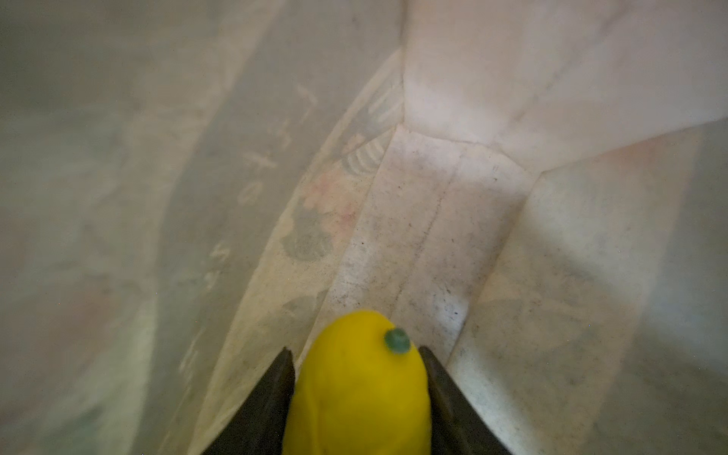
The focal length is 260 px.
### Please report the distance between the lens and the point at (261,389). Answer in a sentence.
The distance from the camera to the point at (261,389) is 73 mm.

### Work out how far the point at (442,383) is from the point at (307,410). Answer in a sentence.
distance from the point at (442,383) to the point at (307,410) is roughly 39 mm

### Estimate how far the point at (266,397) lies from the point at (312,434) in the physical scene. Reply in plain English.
Straight-line distance, the point at (312,434) to the point at (266,397): 15 mm.

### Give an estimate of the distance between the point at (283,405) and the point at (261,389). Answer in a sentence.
distance from the point at (283,405) to the point at (261,389) is roughly 12 mm

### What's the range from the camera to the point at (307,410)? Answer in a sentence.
The camera sees the point at (307,410) at a depth of 73 mm.

